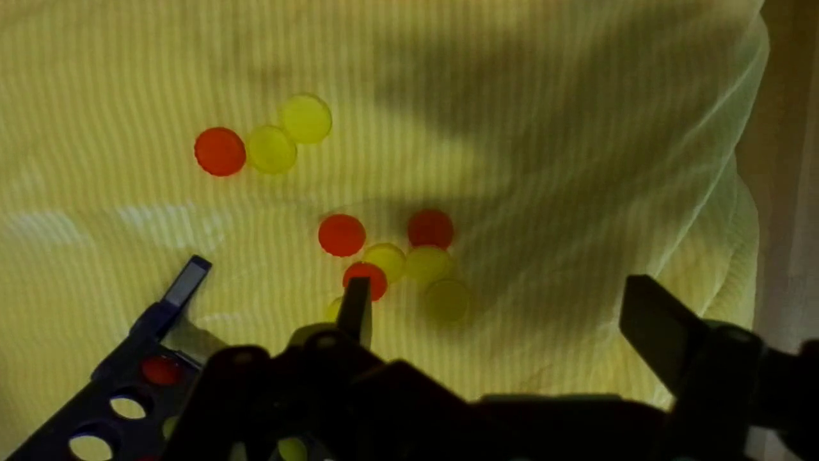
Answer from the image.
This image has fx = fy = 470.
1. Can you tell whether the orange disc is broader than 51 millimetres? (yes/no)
no
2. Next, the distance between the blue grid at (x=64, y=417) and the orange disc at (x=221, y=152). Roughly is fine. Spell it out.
one hundred seventy-two millimetres
